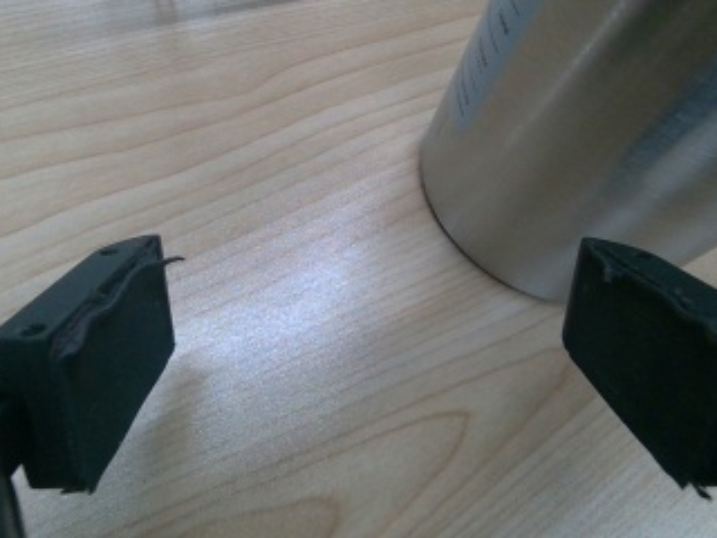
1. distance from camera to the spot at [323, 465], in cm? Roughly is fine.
About 11 cm.
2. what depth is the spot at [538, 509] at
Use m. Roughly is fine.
It's 0.12 m away.
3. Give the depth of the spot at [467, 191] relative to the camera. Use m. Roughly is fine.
Roughly 0.14 m.
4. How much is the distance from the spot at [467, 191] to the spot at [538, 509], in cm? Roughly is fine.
~8 cm
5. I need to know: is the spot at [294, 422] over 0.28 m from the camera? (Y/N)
N.
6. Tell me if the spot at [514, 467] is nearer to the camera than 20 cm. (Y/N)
Y.
